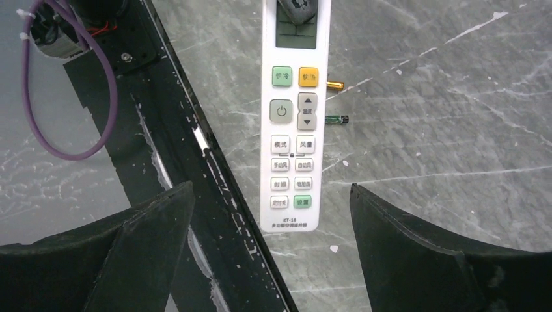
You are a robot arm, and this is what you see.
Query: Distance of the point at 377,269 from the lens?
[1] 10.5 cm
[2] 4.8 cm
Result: 1
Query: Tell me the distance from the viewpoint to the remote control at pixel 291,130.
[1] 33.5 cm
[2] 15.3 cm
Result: 2
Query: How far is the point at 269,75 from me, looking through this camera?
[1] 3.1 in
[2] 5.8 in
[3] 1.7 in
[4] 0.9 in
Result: 2
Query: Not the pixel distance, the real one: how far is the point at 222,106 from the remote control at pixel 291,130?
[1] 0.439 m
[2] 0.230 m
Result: 2
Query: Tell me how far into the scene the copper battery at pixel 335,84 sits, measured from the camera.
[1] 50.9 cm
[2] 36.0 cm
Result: 2
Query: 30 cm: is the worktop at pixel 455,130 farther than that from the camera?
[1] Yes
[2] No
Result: 1
